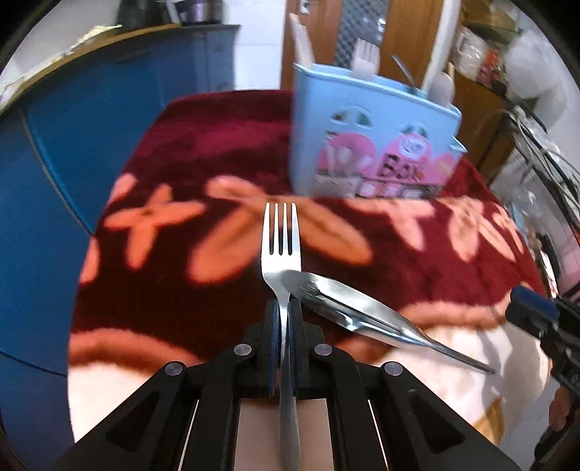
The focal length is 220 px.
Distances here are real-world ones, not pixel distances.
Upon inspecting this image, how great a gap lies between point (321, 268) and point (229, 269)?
2.51 inches

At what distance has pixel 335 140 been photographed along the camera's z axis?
0.157 meters

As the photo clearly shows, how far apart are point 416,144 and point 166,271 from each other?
229mm

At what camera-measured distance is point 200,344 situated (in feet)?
0.398

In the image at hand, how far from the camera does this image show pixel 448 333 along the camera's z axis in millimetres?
130

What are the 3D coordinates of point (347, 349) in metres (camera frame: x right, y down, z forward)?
(0.039, 0.063, 0.126)

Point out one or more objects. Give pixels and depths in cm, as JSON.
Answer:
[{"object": "steel fork", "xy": [281, 263], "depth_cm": 13.2}]

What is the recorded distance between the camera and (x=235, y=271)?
0.491ft

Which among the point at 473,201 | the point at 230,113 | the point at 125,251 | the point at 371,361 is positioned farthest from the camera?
the point at 230,113

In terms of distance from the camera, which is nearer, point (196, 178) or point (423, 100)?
point (423, 100)

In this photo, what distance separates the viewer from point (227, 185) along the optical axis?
220mm

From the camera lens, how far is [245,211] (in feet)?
0.587

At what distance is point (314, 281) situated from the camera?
12.5cm

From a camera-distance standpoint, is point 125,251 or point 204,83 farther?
point 204,83

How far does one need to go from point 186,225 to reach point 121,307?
0.275 ft

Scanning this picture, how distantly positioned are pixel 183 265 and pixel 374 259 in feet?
0.467

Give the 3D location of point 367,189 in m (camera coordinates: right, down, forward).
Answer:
(0.078, -0.056, 0.199)

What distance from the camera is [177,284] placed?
0.141m
